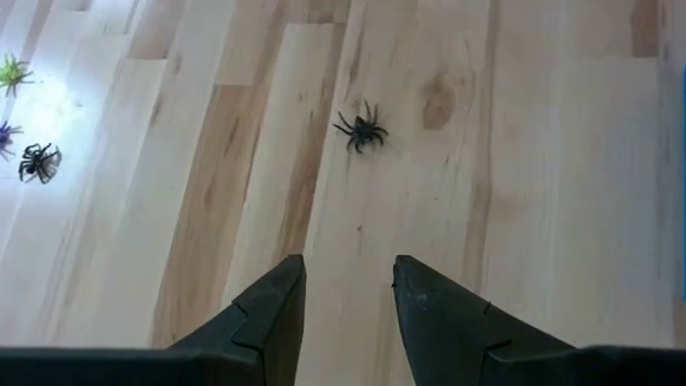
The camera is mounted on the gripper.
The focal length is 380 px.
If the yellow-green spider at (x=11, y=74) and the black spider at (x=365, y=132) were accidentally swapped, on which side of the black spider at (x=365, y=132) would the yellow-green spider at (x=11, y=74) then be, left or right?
Right
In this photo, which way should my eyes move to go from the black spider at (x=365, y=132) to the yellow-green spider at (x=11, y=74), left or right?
Left
